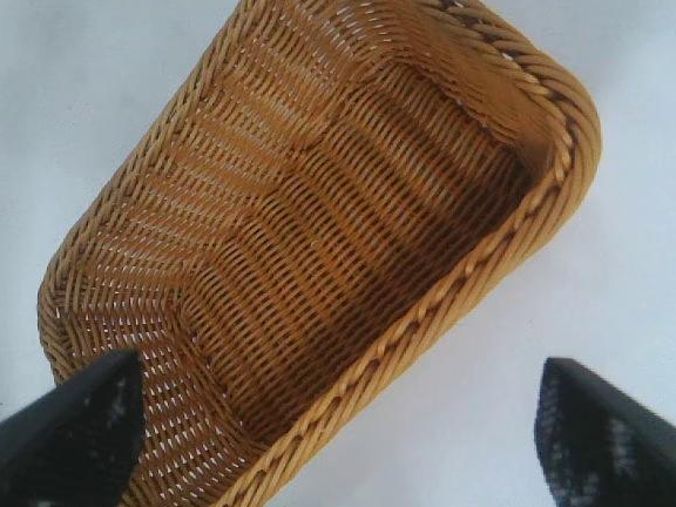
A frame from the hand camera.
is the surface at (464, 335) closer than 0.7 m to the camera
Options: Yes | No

Yes

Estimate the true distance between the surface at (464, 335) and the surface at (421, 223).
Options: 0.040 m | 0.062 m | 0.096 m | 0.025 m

0.062 m

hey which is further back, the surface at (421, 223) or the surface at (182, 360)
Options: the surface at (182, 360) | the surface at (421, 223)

the surface at (182, 360)

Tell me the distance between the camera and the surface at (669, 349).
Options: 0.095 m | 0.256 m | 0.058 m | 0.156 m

0.256 m

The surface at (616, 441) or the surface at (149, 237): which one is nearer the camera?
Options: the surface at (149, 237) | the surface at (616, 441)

the surface at (616, 441)

